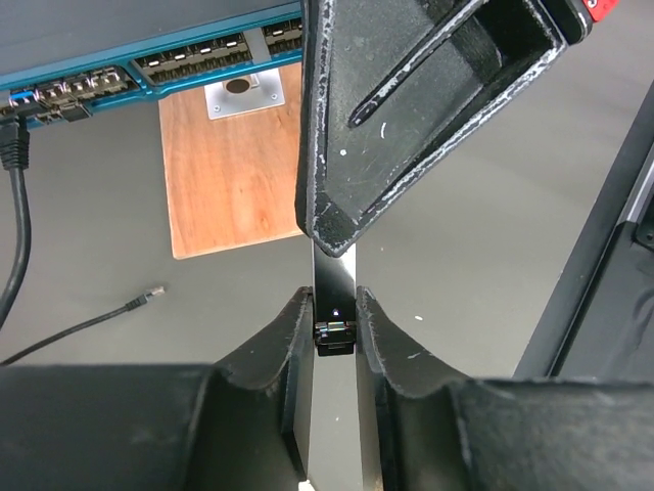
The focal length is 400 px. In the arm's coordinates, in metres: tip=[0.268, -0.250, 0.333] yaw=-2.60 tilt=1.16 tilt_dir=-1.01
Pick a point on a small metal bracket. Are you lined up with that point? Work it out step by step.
Small metal bracket: at (264, 91)
Where the gripper would land, going straight down: (334, 297)
Gap right in the image ≈ -0.108 m
Gap up in the image ≈ 0.317 m
Image right, in the arm's axes = (cos(yaw), sin(yaw)) = (cos(-2.60), sin(-2.60)) = (-0.857, -0.516)
Image up, in the arm's axes = (-sin(yaw), cos(yaw)) = (0.516, -0.857)
Move = gap right × image right + gap up × image up = -0.108 × (-0.857, -0.516) + 0.317 × (0.516, -0.857) = (0.256, -0.216) m
Target = tip + move = (0.268, -0.250) + (0.256, -0.216) = (0.524, -0.466) m
Distance to move = √(0.256² + (-0.216)²) = 0.335 m
Lined up (within 0.02 m)? 0.335 ≥ 0.02, so no
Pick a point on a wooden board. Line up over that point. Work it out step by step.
Wooden board: at (230, 166)
Where the gripper would land, going straight down: (334, 297)
Gap right in the image ≈ -0.147 m
Gap up in the image ≈ 0.213 m
Image right, in the arm's axes = (cos(yaw), sin(yaw)) = (cos(-2.60), sin(-2.60)) = (-0.857, -0.516)
Image up, in the arm's axes = (-sin(yaw), cos(yaw)) = (0.516, -0.857)
Move = gap right × image right + gap up × image up = -0.147 × (-0.857, -0.516) + 0.213 × (0.516, -0.857) = (0.236, -0.107) m
Target = tip + move = (0.268, -0.250) + (0.236, -0.107) = (0.504, -0.357) m
Distance to move = √(0.236² + (-0.107)²) = 0.259 m
Already lined up (within 0.02 m)? 0.259 ≥ 0.02, so no
